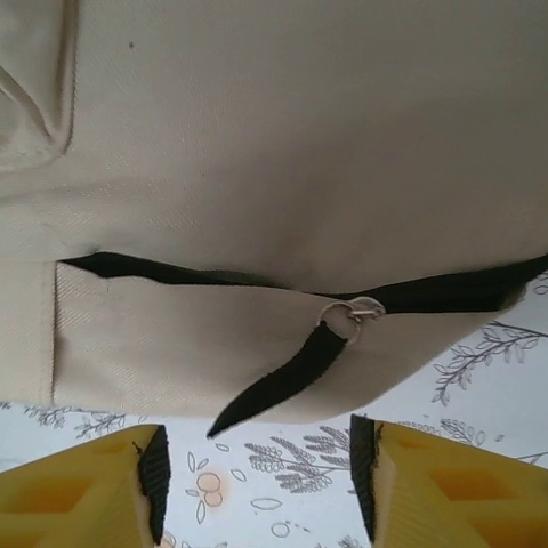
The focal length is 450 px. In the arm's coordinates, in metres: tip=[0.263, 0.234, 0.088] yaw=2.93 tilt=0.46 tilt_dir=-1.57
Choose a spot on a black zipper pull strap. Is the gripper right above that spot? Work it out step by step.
Black zipper pull strap: pixel (280, 384)
Spot straight below the gripper: (271, 405)
Error right in the image: about 0.003 m
Error up in the image: about 0.006 m
Image right, in the arm's axes = (cos(yaw), sin(yaw)) = (cos(2.93), sin(2.93)) = (-0.978, 0.210)
Image up, in the arm's axes = (-sin(yaw), cos(yaw)) = (-0.210, -0.978)
Move = error right * image right + error up * image up = 0.003 * (-0.978, 0.210) + 0.006 * (-0.210, -0.978) = (-0.004, -0.005) m
New position = tip + move = (0.263, 0.234) + (-0.004, -0.005) = (0.259, 0.229) m
Length of the move = sqrt((-0.004)^2 + (-0.005)^2) = 0.006 m
Lined up (within 0.02 m)? 0.006 < 0.02, so yes
